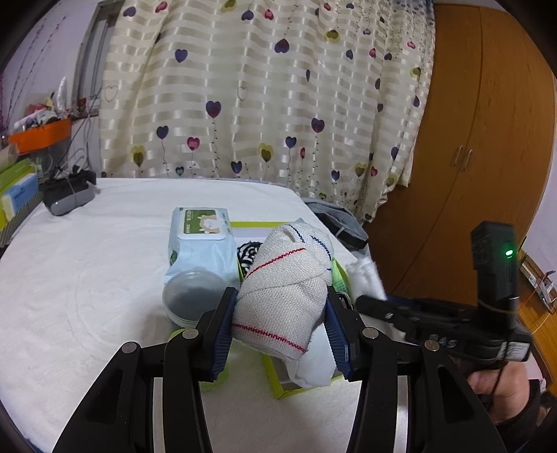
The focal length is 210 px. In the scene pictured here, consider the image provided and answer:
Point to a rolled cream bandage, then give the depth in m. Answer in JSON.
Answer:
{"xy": [289, 279], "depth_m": 0.102}

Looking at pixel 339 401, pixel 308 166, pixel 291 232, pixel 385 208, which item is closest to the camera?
pixel 291 232

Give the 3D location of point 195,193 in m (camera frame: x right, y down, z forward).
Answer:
(-0.203, -0.103, 0.490)

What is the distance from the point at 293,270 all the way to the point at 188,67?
749 millimetres

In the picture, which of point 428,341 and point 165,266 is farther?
point 165,266

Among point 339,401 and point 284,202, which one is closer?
point 339,401

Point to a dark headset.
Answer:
[68,195]

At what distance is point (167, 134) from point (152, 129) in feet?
0.189

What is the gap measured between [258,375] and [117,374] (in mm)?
178

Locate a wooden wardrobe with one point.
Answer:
(470, 139)

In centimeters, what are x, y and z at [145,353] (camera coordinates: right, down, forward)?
(-5.3, 4.6, 6.4)

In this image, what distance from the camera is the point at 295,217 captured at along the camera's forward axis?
50.2 centimetres

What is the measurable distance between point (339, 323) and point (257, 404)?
15.8 cm

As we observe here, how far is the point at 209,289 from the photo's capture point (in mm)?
207

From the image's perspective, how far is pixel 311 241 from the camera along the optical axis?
0.117 m

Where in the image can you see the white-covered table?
(87, 279)

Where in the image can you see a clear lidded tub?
[193,296]

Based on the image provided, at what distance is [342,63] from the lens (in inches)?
24.87

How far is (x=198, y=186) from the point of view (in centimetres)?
52.7

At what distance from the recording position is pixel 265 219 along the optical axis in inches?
18.24

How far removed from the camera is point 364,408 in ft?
0.137

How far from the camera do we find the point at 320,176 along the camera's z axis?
3.108 feet
